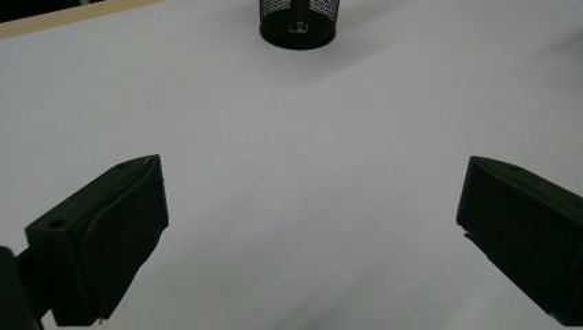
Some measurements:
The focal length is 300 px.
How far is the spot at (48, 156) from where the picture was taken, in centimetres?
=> Roughly 19.5 centimetres.
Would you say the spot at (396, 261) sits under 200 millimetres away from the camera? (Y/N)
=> Y
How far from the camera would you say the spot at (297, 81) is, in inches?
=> It's roughly 10.3 inches from the lens.
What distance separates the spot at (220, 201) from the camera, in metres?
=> Close to 0.178 metres.
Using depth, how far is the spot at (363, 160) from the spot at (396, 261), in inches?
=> The distance is about 2.8 inches.
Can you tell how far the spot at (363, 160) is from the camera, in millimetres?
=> The camera is 204 millimetres from the spot at (363, 160).
